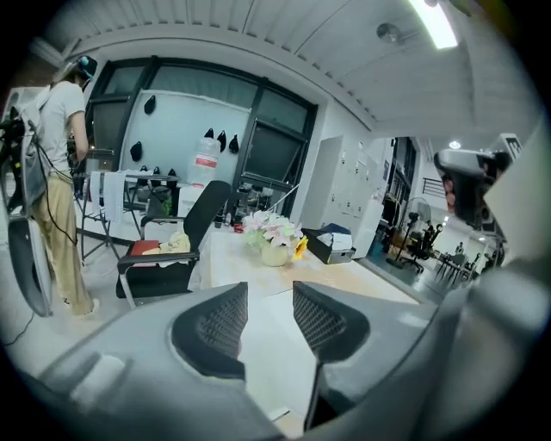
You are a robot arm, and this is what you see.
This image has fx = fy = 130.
The surface at (208,176) appears at a camera distance of 3.6 ft.
The surface at (235,226) appears at a camera distance of 5.1 ft.
The surface at (353,192) lies at roughly 5.1 ft from the camera.
Out of the surface at (165,235) and the surface at (260,102), closest to the camera is the surface at (165,235).
